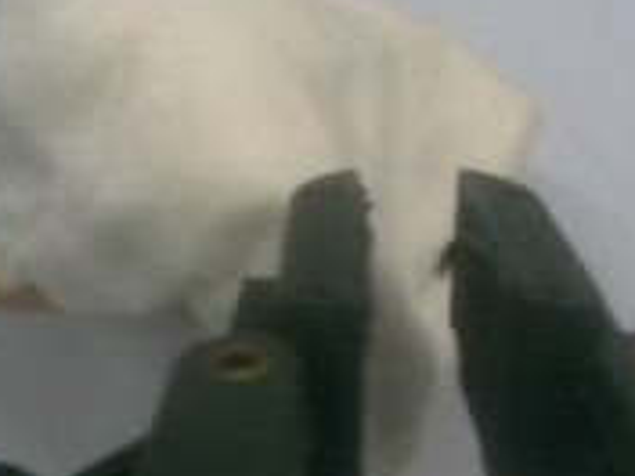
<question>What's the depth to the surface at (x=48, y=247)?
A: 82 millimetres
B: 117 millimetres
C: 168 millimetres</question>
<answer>B</answer>
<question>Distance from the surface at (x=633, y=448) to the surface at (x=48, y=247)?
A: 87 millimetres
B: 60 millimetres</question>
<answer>A</answer>
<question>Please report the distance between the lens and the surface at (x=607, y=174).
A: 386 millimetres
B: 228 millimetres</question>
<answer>B</answer>
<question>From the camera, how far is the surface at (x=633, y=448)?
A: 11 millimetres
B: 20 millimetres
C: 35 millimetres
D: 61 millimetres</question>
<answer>D</answer>
